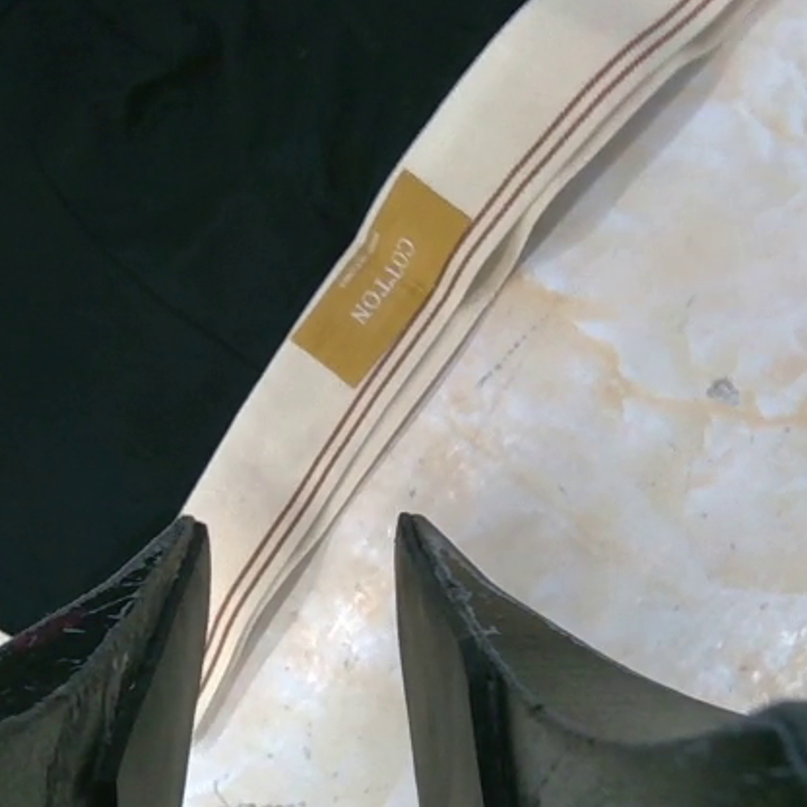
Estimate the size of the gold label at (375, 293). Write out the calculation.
Real span ≈ 5.5 cm
Edges: (327, 367), (440, 194)
Span in pixels = √((440 - 327)² + (367 - 194)²) = 207 px
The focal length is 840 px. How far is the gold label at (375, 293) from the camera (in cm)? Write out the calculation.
Distance = focal length · real span / span in pixels = 840 · 5.5 / 207 = 22.3 cm
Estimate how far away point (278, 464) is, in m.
0.237
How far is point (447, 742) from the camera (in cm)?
9.0
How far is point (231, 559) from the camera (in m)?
0.232
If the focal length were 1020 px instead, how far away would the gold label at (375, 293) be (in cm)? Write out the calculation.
Distance = focal length · real span / span in pixels = 1020 · 5.5 / 207 = 27.1 cm
